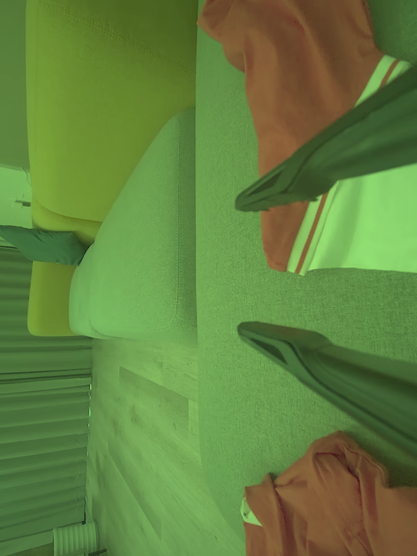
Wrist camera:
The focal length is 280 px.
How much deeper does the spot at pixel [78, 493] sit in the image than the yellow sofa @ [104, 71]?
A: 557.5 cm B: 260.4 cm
B
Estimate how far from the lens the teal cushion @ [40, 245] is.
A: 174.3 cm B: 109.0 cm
A
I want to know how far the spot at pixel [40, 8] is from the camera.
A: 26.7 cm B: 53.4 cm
B
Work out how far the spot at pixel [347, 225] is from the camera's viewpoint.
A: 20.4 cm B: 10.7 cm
A
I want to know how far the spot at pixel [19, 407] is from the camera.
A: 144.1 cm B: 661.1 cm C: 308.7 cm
C
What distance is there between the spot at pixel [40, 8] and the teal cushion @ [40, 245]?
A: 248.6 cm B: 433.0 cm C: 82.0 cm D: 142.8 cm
D
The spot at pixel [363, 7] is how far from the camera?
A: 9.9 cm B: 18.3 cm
B
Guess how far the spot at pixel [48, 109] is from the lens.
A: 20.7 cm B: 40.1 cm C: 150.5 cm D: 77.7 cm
D
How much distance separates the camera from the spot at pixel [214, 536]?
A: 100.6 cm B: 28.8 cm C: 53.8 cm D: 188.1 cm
A
